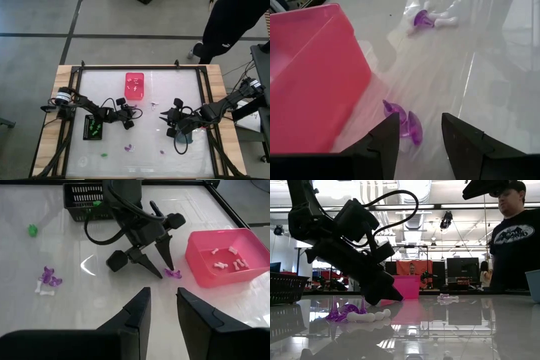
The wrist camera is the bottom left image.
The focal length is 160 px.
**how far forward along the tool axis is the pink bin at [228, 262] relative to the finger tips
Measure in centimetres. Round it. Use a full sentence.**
Along where the gripper points, the separation between its tips and the pink bin at [228, 262] is 32cm.

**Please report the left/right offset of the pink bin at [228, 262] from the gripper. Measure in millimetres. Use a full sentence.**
The lateral offset of the pink bin at [228, 262] from the gripper fingertips is 192mm right.

